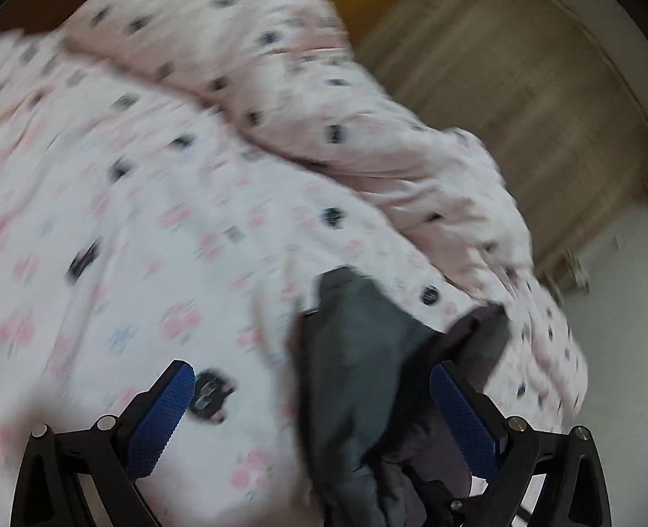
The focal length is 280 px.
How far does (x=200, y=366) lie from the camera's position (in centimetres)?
14.0

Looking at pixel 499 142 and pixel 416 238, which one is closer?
pixel 416 238

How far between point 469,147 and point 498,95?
1.643 m

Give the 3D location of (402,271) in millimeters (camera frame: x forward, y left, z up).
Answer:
(349, -102, -9)

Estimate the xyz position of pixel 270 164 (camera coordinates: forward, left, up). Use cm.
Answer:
(35.9, 7.1, 13.6)

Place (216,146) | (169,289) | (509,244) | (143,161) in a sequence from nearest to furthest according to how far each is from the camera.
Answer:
1. (169,289)
2. (143,161)
3. (216,146)
4. (509,244)

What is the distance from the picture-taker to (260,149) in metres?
0.390

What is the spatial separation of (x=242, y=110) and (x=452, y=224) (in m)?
0.358

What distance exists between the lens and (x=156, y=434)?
0.064m

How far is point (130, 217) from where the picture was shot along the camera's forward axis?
0.175 metres

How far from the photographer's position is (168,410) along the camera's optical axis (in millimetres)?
75

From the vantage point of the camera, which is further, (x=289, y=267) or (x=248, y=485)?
(x=289, y=267)

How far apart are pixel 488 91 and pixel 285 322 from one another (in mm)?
2098

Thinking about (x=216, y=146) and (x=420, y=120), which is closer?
(x=216, y=146)

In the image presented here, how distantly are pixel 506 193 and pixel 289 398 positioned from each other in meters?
0.485

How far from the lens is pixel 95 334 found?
109mm

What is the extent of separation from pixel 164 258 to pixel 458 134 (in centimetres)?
51.1

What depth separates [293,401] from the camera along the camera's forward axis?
6.18 inches

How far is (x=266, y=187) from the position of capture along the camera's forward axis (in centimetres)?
32.2

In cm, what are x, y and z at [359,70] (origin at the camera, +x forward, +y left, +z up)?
(81.4, -13.6, 69.2)

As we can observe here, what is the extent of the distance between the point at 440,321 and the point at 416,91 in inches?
73.85

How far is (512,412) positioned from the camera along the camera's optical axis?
327mm

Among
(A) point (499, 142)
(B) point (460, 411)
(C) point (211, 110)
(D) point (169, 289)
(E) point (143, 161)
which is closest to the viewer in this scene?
(B) point (460, 411)
